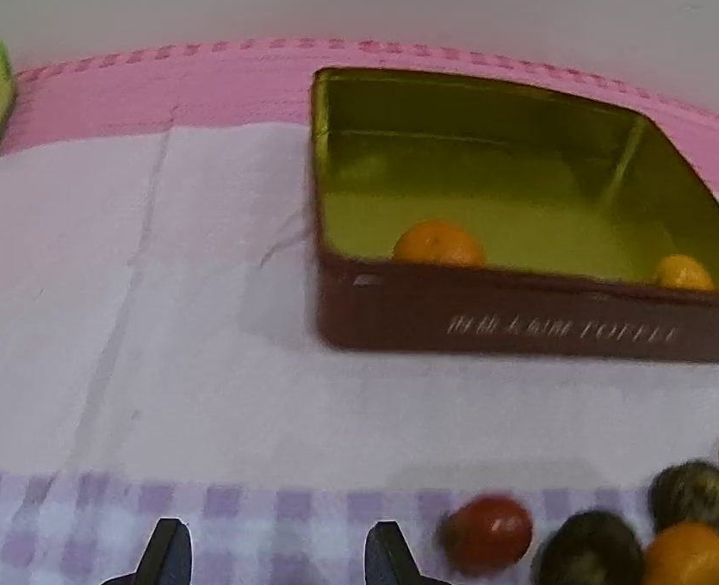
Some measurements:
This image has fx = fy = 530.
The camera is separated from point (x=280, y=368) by 21.6 cm.
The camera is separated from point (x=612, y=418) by 21.6 cm.
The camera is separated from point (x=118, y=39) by 42.3 cm.
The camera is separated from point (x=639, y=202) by 33.7 cm.
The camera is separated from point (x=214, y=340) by 22.2 cm.
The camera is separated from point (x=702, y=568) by 13.8 cm.
